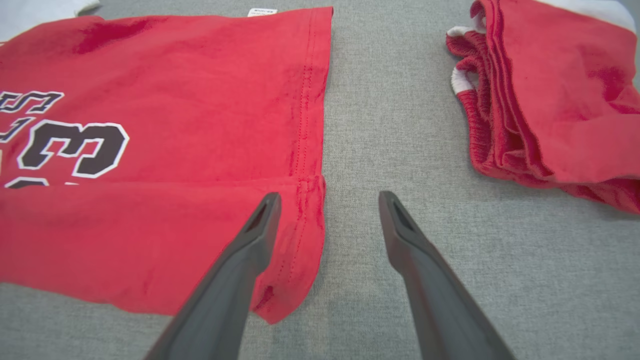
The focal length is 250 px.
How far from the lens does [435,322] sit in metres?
0.062

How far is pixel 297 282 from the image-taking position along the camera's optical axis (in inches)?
5.03

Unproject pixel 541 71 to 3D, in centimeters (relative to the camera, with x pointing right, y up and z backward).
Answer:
(13.4, 6.6, -14.5)

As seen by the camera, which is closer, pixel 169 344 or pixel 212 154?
pixel 169 344

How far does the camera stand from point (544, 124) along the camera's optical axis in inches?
5.10

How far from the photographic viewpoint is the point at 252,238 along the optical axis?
0.080m

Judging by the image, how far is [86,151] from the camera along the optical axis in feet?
0.559

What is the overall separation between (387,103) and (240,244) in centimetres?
15.7

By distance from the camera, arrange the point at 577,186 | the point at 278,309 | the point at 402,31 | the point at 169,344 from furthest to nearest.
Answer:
the point at 402,31 > the point at 577,186 > the point at 278,309 > the point at 169,344

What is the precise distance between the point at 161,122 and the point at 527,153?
0.231 m

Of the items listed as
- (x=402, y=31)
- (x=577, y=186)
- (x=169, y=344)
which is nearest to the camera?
(x=169, y=344)

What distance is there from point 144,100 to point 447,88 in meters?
0.235

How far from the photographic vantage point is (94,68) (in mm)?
199

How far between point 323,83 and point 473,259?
0.156 m

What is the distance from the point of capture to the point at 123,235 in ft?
0.459

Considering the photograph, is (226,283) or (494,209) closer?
(226,283)

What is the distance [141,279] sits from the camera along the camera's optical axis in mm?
129

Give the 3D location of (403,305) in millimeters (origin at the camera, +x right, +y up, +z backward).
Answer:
(48, -73, -142)

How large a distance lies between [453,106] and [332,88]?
94 millimetres

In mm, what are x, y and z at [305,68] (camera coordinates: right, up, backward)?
(-11, 81, -181)

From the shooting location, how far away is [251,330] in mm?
139

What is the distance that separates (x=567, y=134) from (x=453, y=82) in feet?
0.277

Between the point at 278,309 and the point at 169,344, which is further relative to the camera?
the point at 278,309
